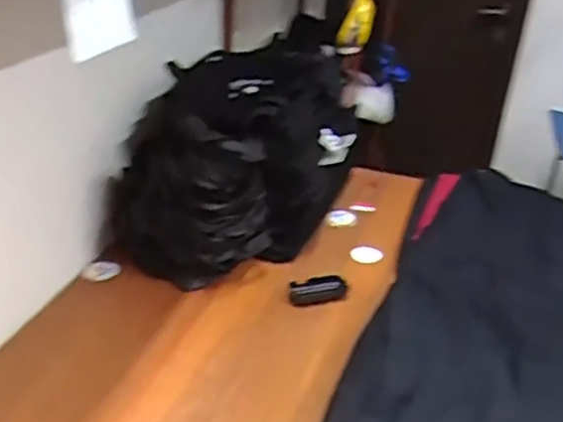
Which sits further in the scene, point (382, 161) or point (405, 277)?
point (382, 161)

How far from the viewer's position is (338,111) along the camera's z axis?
1.48 m

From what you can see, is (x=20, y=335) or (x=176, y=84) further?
(x=176, y=84)

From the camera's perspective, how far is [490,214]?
5.009 feet

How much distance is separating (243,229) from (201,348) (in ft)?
0.69

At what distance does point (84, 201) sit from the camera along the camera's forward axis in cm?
120.2

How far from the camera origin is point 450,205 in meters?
1.53

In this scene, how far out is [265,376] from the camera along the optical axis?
3.266ft

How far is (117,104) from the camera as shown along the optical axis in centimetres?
123.4

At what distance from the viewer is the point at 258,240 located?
3.846 feet

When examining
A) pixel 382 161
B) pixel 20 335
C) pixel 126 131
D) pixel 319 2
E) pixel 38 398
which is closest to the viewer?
pixel 38 398

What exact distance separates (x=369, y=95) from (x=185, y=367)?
1.31 meters

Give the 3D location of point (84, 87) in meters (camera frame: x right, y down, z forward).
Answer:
(-0.332, -0.207, 1.148)

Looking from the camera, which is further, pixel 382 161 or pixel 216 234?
pixel 382 161

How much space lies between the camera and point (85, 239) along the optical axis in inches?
47.70

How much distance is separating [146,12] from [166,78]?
0.13 meters

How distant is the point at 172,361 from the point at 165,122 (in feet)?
1.21

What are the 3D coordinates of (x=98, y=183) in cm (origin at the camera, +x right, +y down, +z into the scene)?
(-33.2, -5.0, 122.8)

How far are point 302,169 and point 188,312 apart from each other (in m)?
0.34

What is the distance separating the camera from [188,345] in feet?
3.38

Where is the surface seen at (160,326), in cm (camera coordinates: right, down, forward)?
(-19.3, 18.4, 106.2)

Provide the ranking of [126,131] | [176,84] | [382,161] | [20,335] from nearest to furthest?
1. [20,335]
2. [126,131]
3. [176,84]
4. [382,161]

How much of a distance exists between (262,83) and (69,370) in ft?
2.38
